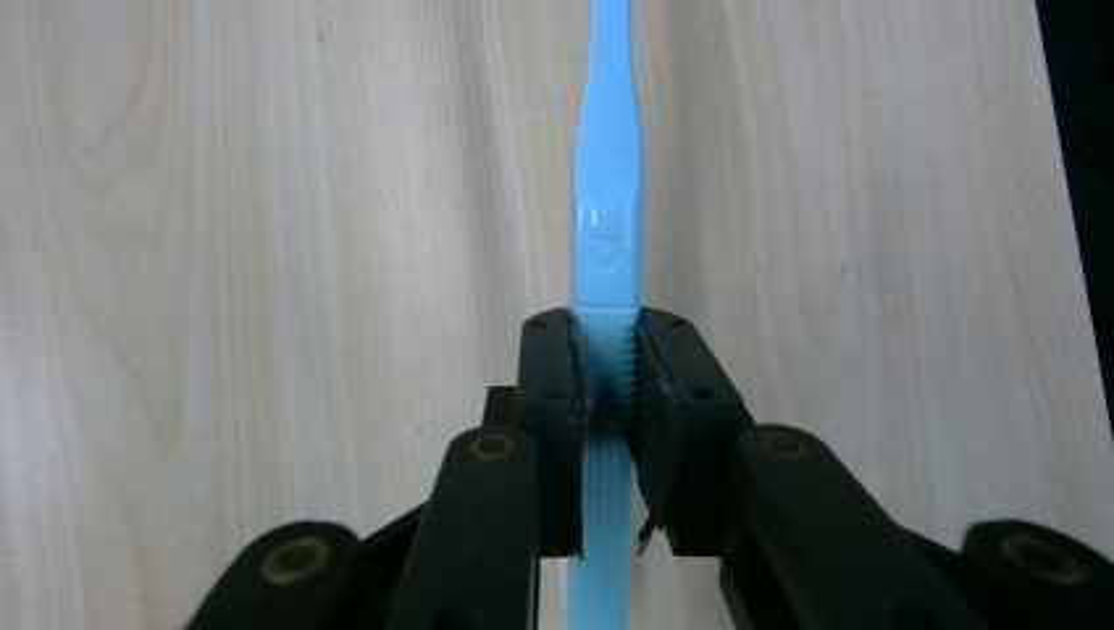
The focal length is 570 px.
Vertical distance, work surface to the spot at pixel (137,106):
0 mm
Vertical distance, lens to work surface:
149 mm
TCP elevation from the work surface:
35 mm
